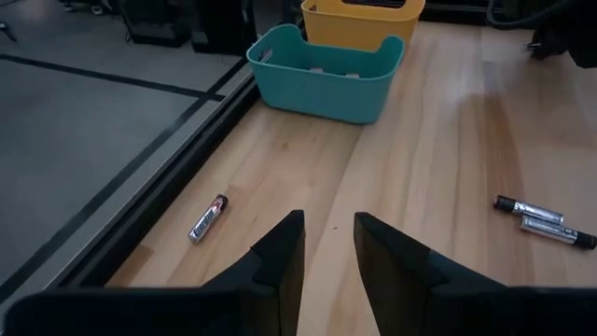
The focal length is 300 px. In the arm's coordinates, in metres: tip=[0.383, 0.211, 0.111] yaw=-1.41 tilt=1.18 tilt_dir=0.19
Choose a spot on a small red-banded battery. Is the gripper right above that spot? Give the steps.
Small red-banded battery: pixel (216, 208)
Going straight down, the gripper lands at: (329, 333)
Offset right in the picture: about -0.084 m
Offset up in the picture: about 0.090 m
Picture right, in the arm's axes = (cos(yaw), sin(yaw)) = (cos(-1.41), sin(-1.41)) = (0.160, -0.987)
Picture up, in the arm's axes = (-sin(yaw), cos(yaw)) = (0.987, 0.160)
Move = offset right * picture right + offset up * picture up = -0.084 * (0.160, -0.987) + 0.090 * (0.987, 0.160) = (0.075, 0.097) m
New position = tip + move = (0.383, 0.211) + (0.075, 0.097) = (0.458, 0.308) m
Distance to move = sqrt(0.075^2 + 0.097^2) = 0.123 m
Lined up (within 0.02 m)? 0.123 >= 0.02, so no
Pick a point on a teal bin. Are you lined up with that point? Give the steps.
Teal bin: pixel (322, 80)
Going straight down, the gripper lands at: (329, 333)
Offset right in the picture: about 0.008 m (measured parallel to the ground, though from here the point appears left of the landing spot)
Offset up in the picture: about 0.198 m
Picture right, in the arm's axes = (cos(yaw), sin(yaw)) = (cos(-1.41), sin(-1.41)) = (0.160, -0.987)
Picture up, in the arm's axes = (-sin(yaw), cos(yaw)) = (0.987, 0.160)
Move = offset right * picture right + offset up * picture up = 0.008 * (0.160, -0.987) + 0.198 * (0.987, 0.160) = (0.197, 0.024) m
New position = tip + move = (0.383, 0.211) + (0.197, 0.024) = (0.580, 0.235) m
Distance to move = sqrt(0.197^2 + 0.024^2) = 0.198 m
Lined up (within 0.02 m)? 0.198 >= 0.02, so no
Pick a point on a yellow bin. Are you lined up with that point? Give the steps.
Yellow bin: pixel (345, 24)
Going straight down, the gripper lands at: (329, 333)
Offset right in the picture: about 0.044 m
Offset up in the picture: about 0.335 m
Picture right, in the arm's axes = (cos(yaw), sin(yaw)) = (cos(-1.41), sin(-1.41)) = (0.160, -0.987)
Picture up, in the arm's axes = (-sin(yaw), cos(yaw)) = (0.987, 0.160)
Move = offset right * picture right + offset up * picture up = 0.044 * (0.160, -0.987) + 0.335 * (0.987, 0.160) = (0.338, 0.010) m
New position = tip + move = (0.383, 0.211) + (0.338, 0.010) = (0.721, 0.221) m
Distance to move = sqrt(0.338^2 + 0.010^2) = 0.338 m
Lined up (within 0.02 m)? 0.338 >= 0.02, so no
